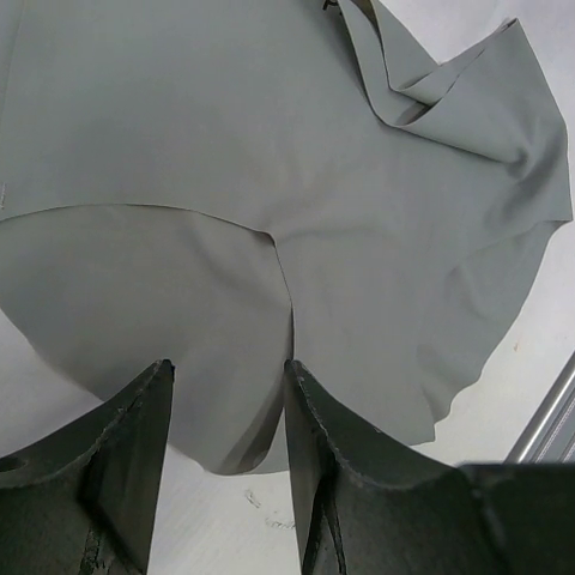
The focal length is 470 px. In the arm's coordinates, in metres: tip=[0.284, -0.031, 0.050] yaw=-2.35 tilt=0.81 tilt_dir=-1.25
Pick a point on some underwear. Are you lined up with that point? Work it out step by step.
Underwear: pixel (259, 144)
Going straight down, the gripper lands at: (188, 339)
Offset right in the picture ≈ 0.029 m
Offset up in the picture ≈ 0.077 m
Picture right, in the arm's axes = (cos(yaw), sin(yaw)) = (cos(-2.35), sin(-2.35)) = (-0.703, -0.711)
Picture up, in the arm's axes = (-sin(yaw), cos(yaw)) = (0.711, -0.703)
Move = offset right * picture right + offset up * picture up = 0.029 * (-0.703, -0.711) + 0.077 * (0.711, -0.703) = (0.034, -0.075) m
New position = tip + move = (0.284, -0.031) + (0.034, -0.075) = (0.318, -0.106) m
Distance to move = sqrt(0.034^2 + (-0.075)^2) = 0.082 m
Lined up (within 0.02 m)? 0.082 >= 0.02, so no
